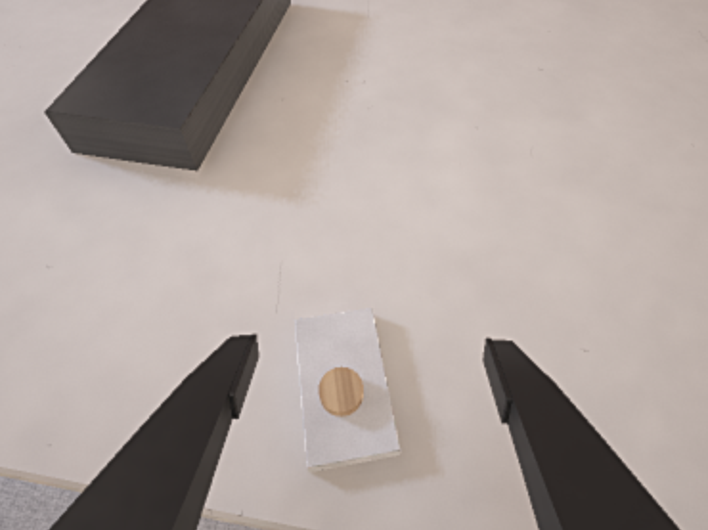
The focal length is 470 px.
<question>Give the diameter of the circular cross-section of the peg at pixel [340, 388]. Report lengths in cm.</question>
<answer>2</answer>
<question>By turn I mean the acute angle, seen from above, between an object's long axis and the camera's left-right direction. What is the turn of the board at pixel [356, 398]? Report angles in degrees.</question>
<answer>81</answer>
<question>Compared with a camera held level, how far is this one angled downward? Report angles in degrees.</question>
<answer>58</answer>
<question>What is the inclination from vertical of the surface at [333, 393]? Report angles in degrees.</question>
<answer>89</answer>
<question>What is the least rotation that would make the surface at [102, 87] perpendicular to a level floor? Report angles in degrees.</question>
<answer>90</answer>
